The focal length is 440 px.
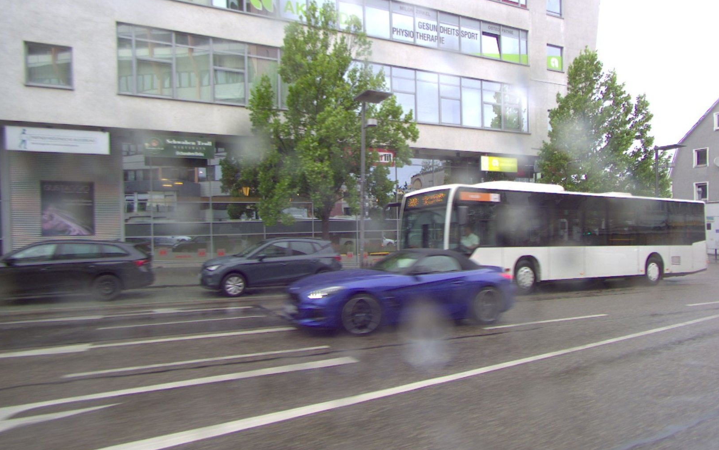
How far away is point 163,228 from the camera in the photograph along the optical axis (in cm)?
2090

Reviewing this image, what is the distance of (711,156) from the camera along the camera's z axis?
37.4 m

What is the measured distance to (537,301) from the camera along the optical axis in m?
9.88

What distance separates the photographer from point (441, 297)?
7.45m

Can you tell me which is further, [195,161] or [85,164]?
[195,161]

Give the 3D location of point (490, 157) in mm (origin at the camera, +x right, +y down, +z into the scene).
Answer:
(8209, -4101, 27637)

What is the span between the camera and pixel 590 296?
35.5 ft

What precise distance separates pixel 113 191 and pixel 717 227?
140 ft

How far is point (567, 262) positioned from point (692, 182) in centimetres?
3602

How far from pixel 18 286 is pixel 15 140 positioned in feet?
33.7

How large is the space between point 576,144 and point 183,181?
933 inches

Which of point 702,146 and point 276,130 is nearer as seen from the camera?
point 276,130

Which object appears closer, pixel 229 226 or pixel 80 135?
pixel 80 135

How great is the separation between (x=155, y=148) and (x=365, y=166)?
9303 millimetres

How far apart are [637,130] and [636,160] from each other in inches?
73.7

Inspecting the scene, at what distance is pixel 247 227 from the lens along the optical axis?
22.6 metres

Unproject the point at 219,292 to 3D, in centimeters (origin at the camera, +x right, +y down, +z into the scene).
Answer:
(-372, 173, 1157)

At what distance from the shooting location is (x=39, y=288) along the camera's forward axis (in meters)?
10.2

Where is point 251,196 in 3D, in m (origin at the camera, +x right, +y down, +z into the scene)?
(-5.61, -1.41, 22.72)

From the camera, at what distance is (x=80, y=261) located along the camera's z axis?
10.6m

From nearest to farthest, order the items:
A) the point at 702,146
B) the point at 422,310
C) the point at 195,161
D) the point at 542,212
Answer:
1. the point at 422,310
2. the point at 542,212
3. the point at 195,161
4. the point at 702,146

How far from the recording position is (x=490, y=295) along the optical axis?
7.83 metres

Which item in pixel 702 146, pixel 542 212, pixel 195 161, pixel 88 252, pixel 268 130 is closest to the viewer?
pixel 88 252
